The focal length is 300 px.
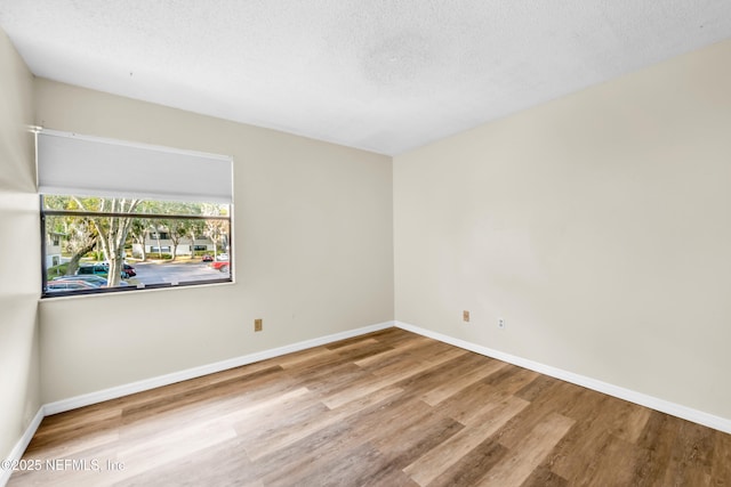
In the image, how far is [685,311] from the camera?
6.70 ft

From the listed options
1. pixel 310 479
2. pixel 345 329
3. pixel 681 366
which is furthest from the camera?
pixel 345 329

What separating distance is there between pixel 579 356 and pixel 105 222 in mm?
4063

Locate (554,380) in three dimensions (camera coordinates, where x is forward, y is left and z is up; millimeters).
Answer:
(2625, -1650, -1196)

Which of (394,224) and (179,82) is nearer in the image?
(179,82)

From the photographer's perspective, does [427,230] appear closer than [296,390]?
No

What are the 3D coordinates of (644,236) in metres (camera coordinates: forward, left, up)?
(2.20, -2.04, 0.05)

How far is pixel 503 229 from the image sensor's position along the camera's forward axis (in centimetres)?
304

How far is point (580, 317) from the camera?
2525 millimetres

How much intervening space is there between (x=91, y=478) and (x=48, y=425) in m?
0.84

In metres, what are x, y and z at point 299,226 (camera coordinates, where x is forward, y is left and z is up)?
(3.39, 0.74, 0.19)

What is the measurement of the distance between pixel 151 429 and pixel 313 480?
4.06 ft

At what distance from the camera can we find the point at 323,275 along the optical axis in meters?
3.59

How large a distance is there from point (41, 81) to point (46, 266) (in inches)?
52.4

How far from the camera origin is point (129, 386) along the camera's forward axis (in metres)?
2.46

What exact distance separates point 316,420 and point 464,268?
218 cm

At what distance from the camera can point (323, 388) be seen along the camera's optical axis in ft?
8.33

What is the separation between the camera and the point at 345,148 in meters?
3.78

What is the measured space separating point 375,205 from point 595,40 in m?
2.67

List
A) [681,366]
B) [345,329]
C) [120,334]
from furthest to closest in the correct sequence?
[345,329] > [120,334] > [681,366]

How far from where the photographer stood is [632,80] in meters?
2.24

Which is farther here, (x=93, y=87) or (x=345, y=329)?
(x=345, y=329)

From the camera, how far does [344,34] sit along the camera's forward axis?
5.83ft
